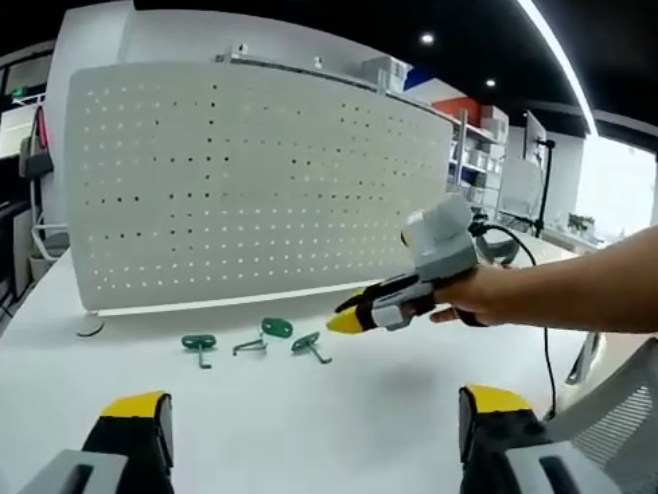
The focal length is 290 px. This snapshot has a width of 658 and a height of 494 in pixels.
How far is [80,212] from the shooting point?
0.278 metres

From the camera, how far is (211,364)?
299mm

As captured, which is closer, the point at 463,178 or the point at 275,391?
the point at 275,391

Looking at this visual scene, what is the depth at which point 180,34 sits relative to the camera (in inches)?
74.73

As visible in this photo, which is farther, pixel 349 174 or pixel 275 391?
pixel 349 174

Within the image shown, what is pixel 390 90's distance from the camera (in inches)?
103.19

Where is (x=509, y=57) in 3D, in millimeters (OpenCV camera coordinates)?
(2508, -2620, 2650)

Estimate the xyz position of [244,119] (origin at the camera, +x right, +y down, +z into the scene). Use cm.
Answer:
(-11.7, -18.2, 36.1)

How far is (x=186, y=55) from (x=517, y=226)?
3.273 meters

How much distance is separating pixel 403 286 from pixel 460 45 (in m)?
4.037

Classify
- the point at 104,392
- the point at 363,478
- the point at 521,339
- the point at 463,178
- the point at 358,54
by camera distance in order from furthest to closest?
the point at 463,178
the point at 358,54
the point at 521,339
the point at 104,392
the point at 363,478

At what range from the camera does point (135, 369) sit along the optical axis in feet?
0.839

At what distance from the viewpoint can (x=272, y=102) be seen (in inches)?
14.68

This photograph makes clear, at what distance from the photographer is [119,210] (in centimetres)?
31.1

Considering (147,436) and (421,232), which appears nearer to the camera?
(147,436)

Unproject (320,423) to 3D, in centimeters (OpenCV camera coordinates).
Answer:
(-0.6, 17.3, 24.2)

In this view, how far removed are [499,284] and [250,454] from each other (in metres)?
0.282

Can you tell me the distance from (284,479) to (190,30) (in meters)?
3.191

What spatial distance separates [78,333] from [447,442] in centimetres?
49.4

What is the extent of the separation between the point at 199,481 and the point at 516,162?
5.970 meters

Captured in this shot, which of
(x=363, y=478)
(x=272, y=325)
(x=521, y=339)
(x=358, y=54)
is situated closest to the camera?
(x=363, y=478)

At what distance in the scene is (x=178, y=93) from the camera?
0.302m

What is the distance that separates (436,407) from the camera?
0.271m
